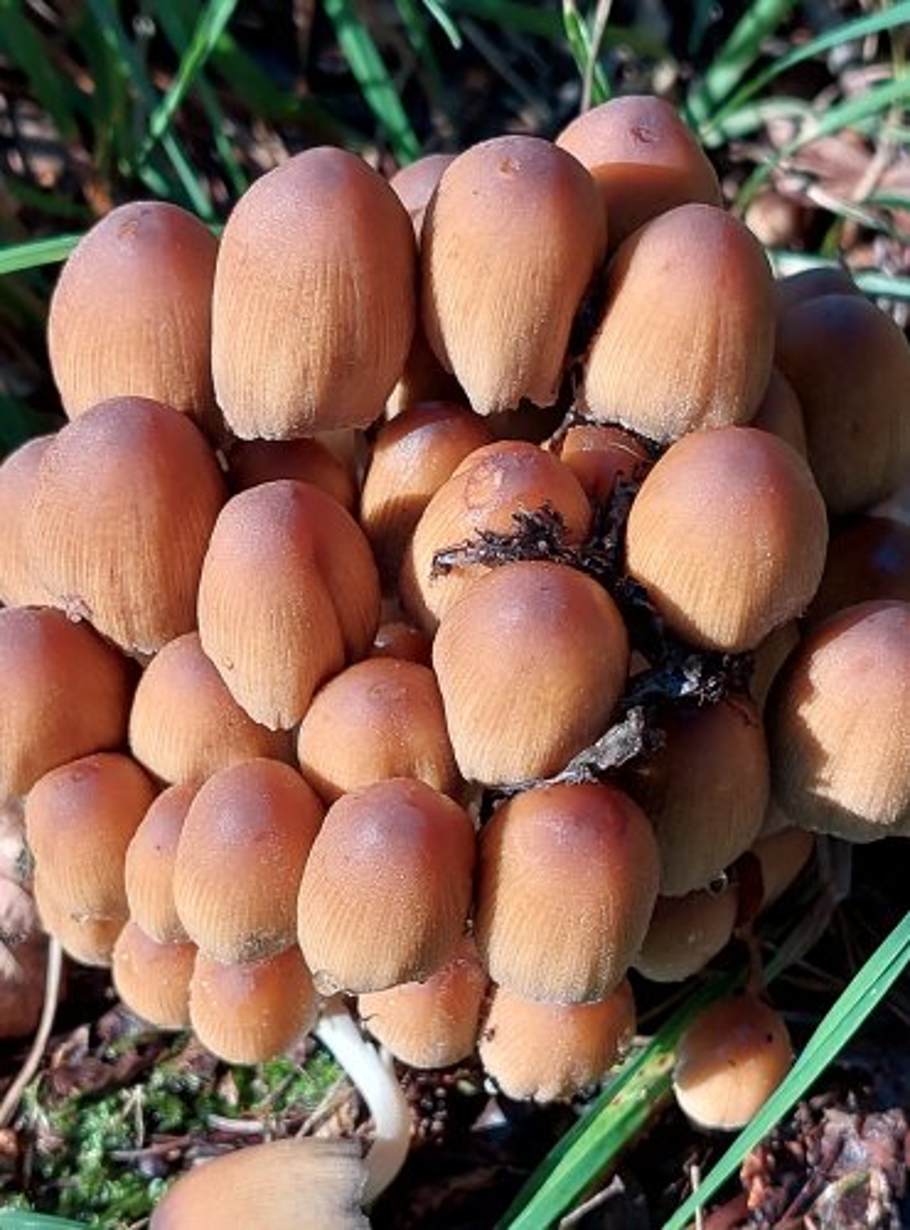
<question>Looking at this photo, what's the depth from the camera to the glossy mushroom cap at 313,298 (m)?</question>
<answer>0.21 meters</answer>
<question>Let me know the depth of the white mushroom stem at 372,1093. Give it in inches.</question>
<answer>10 inches</answer>
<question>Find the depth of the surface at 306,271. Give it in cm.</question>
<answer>21 centimeters</answer>
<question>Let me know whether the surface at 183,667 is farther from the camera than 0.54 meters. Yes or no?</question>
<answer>No</answer>
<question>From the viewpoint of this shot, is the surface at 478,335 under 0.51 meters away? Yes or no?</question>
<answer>Yes</answer>
